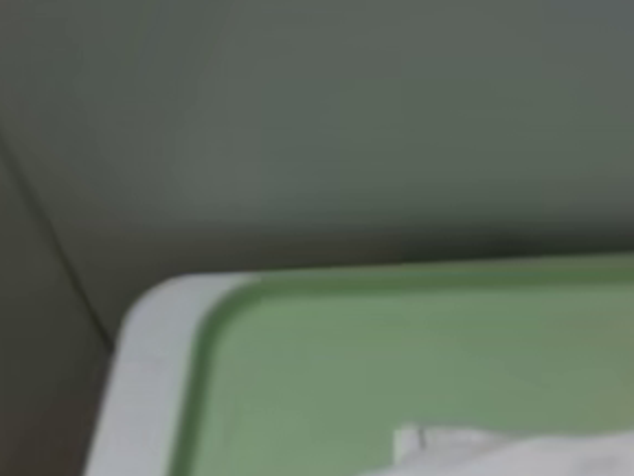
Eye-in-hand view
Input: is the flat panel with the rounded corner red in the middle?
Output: No, the middle of it is green.
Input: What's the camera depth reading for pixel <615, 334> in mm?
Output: About 518mm.
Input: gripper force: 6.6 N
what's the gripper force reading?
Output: 6.6 N
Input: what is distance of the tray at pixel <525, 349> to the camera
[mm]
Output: About 521mm.
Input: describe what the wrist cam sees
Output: A blurry close-up of a green, tray-like surface with a rounded corner and a pale edge on the left. Something white and crumpled-looking sits at the bottom right. Behind it is a plain dark grey surface, with a thin dark line on the left.
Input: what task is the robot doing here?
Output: Not clear, maybe handling the white item
